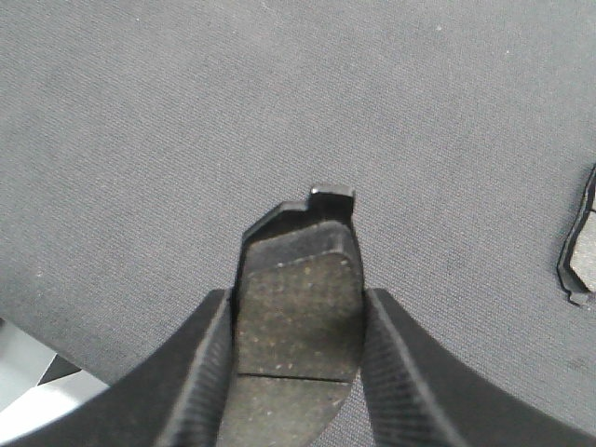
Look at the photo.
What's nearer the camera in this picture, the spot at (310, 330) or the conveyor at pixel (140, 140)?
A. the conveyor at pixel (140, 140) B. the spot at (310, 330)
B
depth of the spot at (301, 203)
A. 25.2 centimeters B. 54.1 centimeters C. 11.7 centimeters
C
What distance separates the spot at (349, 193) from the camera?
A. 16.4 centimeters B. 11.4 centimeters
B
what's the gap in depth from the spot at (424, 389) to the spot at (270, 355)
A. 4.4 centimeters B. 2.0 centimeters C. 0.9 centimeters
A
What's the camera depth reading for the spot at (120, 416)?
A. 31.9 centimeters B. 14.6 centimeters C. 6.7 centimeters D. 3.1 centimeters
C
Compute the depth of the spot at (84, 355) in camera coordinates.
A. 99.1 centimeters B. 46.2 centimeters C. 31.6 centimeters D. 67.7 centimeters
C
